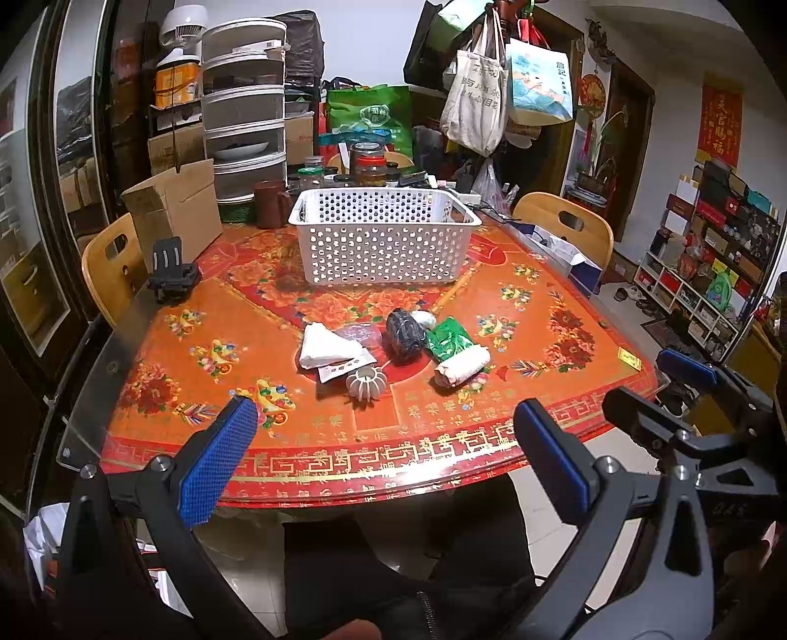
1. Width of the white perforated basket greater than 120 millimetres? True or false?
true
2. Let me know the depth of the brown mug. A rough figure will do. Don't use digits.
six hundred seventy-three millimetres
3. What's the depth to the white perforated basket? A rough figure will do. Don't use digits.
four hundred forty-four millimetres
